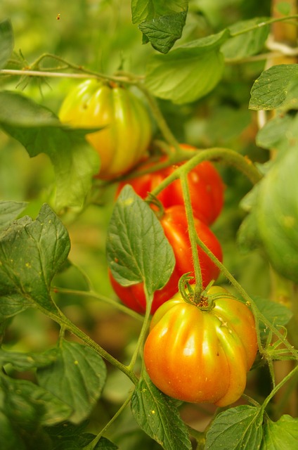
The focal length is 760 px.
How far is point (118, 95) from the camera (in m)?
0.605
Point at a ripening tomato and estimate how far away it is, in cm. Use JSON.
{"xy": [202, 348], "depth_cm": 45.5}
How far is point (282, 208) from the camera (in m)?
0.373
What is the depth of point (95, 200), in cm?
65.9
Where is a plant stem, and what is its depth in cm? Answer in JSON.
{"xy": [191, 234], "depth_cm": 47.8}
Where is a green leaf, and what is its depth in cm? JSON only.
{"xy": [138, 244], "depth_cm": 50.1}
